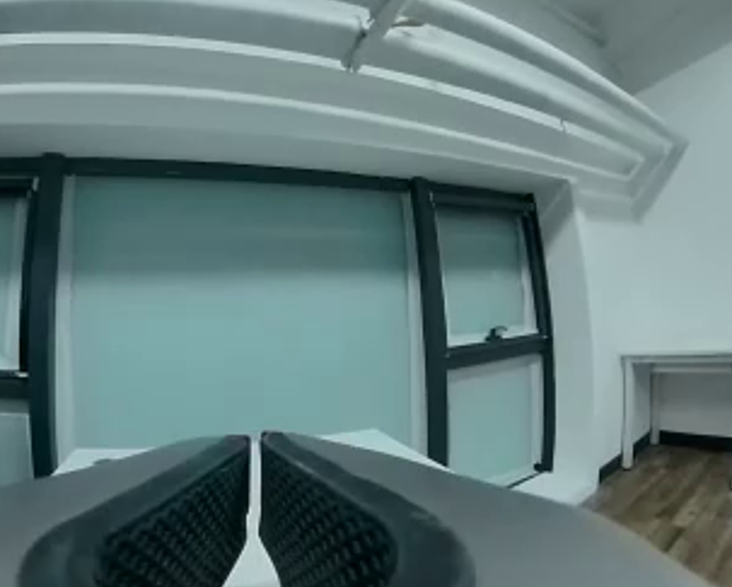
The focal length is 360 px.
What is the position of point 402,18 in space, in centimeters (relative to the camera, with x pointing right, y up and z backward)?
(17.8, 94.9, -110.9)

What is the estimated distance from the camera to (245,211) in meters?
1.52

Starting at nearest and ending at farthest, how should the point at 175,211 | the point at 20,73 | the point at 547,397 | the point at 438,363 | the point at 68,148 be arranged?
the point at 20,73
the point at 68,148
the point at 175,211
the point at 438,363
the point at 547,397

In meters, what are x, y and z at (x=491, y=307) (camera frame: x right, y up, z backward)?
(0.735, -0.089, -2.192)

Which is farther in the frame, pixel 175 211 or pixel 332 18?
pixel 175 211

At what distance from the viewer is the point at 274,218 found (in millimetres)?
1588

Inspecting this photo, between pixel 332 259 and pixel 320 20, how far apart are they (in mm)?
1016

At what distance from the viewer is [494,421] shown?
2.15 metres

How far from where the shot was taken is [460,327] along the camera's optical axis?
2.06 metres

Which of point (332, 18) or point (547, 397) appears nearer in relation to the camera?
point (332, 18)

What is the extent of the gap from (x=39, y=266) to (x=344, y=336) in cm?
132.7

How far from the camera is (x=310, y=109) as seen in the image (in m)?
1.34

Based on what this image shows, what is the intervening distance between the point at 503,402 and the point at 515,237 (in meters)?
1.00

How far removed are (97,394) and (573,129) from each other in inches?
111.62

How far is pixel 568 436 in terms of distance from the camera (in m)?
2.18

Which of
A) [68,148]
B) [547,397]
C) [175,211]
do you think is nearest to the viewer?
[68,148]

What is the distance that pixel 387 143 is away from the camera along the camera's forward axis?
150.6 cm

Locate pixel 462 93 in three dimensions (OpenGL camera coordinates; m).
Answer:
(0.489, 0.912, -1.600)

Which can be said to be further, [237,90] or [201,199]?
[201,199]

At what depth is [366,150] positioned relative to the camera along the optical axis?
4.963ft

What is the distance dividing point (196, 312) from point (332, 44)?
3.774 feet

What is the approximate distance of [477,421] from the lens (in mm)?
2084

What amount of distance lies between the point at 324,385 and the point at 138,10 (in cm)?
159.8
